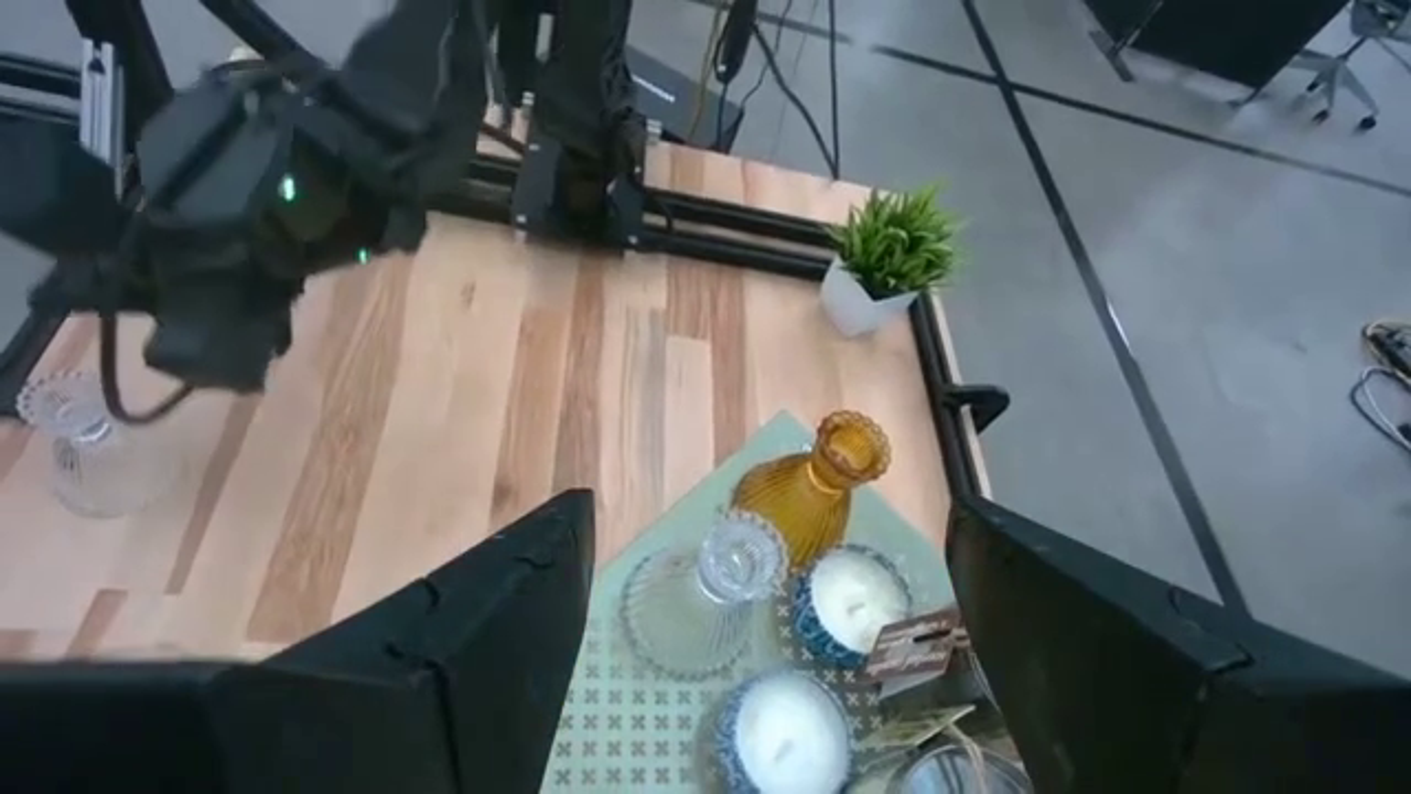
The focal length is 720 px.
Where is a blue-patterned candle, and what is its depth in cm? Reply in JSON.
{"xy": [849, 596], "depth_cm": 36.4}
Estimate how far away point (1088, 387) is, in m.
2.185
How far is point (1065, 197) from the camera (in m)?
2.789
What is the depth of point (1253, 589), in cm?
190.6
